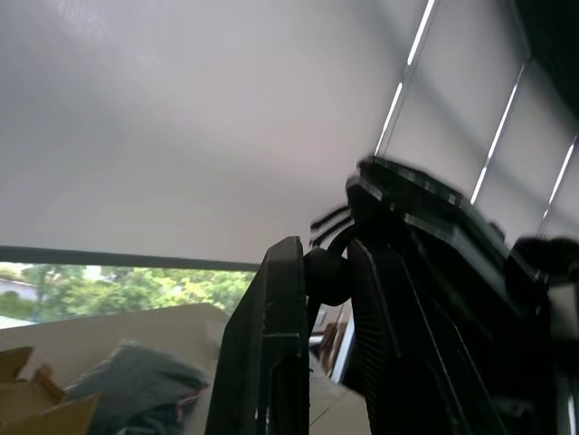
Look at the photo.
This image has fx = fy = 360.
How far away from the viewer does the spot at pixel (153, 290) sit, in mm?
883mm.
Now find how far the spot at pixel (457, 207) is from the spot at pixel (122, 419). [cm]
40.3cm.
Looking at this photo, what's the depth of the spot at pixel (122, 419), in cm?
36.4cm.
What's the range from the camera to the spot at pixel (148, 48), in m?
0.696m.
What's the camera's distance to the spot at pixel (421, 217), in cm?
9.7cm.
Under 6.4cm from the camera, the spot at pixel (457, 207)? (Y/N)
N.
